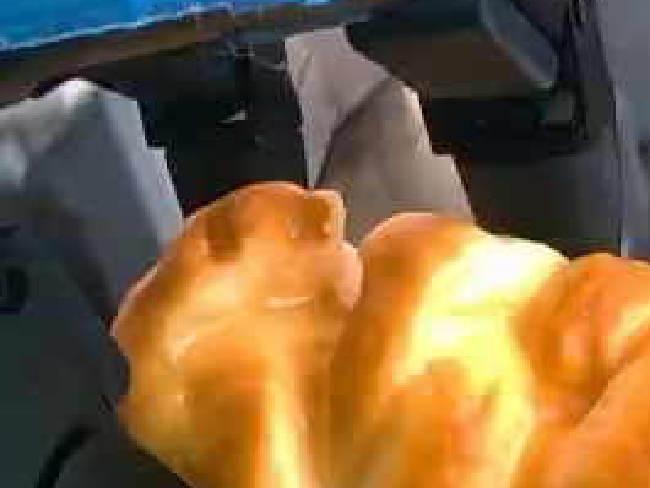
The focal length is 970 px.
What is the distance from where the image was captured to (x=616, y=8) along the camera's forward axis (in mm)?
1005

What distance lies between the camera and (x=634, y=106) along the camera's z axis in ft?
3.539

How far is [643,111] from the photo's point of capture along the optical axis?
3.541ft

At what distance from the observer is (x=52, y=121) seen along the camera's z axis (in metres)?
1.418
